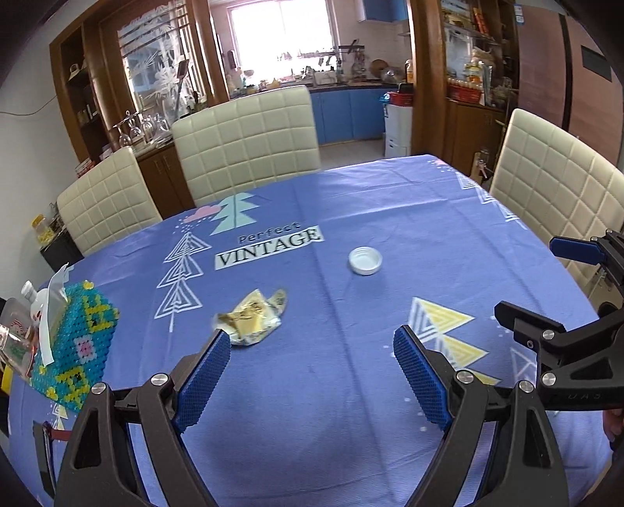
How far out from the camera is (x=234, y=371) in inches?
9.01

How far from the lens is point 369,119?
2.633 m

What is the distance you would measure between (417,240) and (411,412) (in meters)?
0.234

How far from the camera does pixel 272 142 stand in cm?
58.5

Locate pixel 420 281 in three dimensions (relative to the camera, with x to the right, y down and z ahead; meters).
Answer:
(0.135, 0.020, 0.276)

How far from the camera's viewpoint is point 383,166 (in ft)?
1.653

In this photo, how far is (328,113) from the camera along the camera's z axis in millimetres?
2518

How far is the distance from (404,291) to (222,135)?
590 millimetres

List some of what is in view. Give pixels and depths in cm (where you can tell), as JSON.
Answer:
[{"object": "crumpled yellow wrapper", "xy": [251, 317], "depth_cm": 25.4}, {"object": "white round cap", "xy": [365, 260], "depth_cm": 30.1}, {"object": "beaded blue tissue box", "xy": [73, 344]}]

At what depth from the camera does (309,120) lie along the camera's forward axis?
22.01 inches

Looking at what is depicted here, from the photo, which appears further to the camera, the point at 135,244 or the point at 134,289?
the point at 135,244

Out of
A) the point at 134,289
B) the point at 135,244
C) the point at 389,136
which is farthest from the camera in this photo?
the point at 389,136

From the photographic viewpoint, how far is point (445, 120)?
1.330m

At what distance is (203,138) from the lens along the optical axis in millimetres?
537

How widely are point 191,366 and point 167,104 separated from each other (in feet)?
5.515

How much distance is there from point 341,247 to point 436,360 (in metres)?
0.263

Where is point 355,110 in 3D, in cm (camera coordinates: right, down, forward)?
(54.6, -194.3, 252.8)

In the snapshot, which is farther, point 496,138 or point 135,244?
point 496,138
